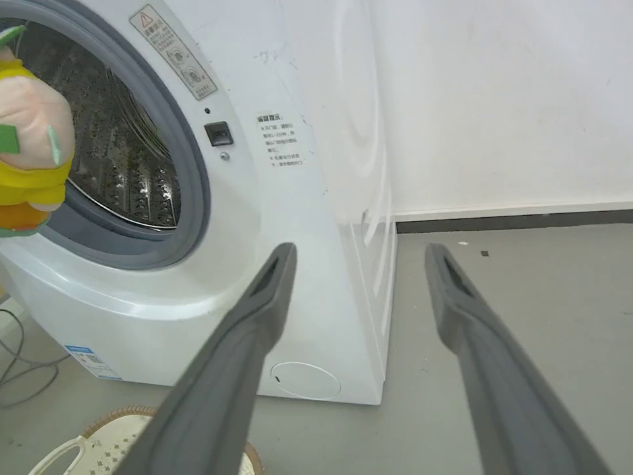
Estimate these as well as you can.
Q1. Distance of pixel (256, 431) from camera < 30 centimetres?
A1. No.

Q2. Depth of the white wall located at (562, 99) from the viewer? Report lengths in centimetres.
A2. 60.9 centimetres.

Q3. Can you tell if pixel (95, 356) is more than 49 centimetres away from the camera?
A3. Yes.

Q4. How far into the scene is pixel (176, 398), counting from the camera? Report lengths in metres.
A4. 0.065 metres.

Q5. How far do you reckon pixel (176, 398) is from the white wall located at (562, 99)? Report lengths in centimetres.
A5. 82.9 centimetres.

